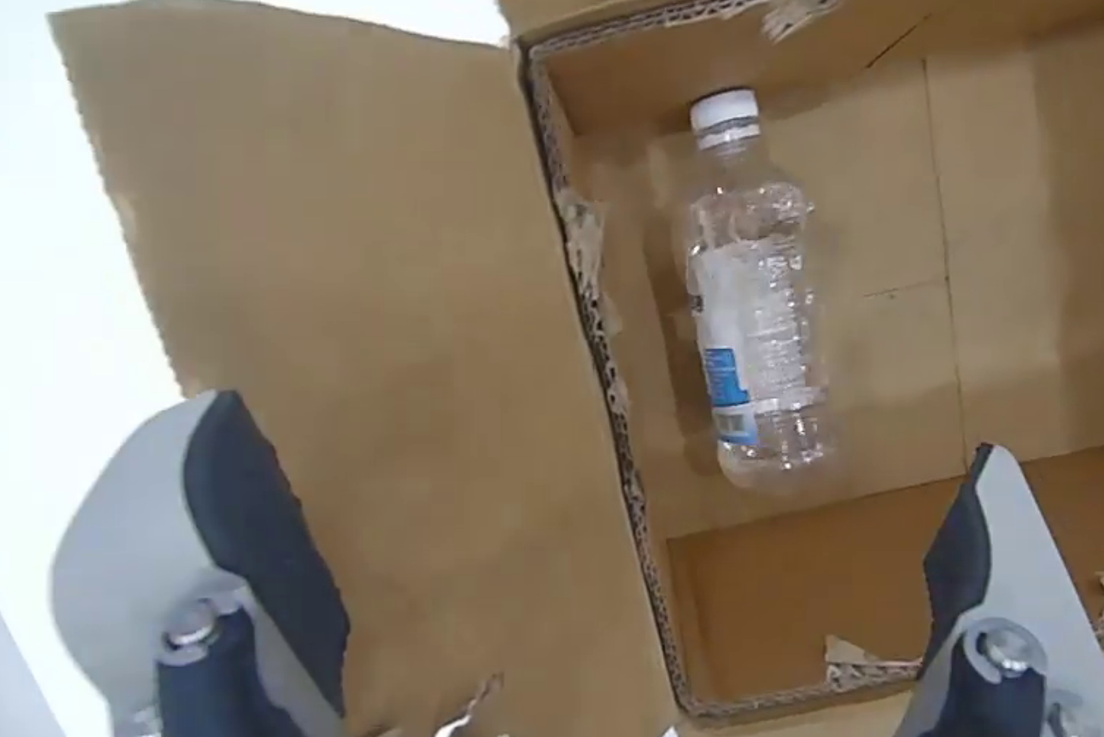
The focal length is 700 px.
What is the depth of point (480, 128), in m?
0.184
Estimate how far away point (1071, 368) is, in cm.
37.5
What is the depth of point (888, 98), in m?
0.348
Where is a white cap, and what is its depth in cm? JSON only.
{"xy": [722, 106], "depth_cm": 30.7}
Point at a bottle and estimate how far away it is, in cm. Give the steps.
Pixel: (741, 224)
Edge pixels: (690, 296), (812, 285)
Span in the image = sqrt((812 - 690)^2 + (296 - 285)^2) = 122 px
Physical span ≈ 5.6 cm
Depth = focal length * physical span / span in the image = 700 * 5.6 / 122 = 32.1 cm
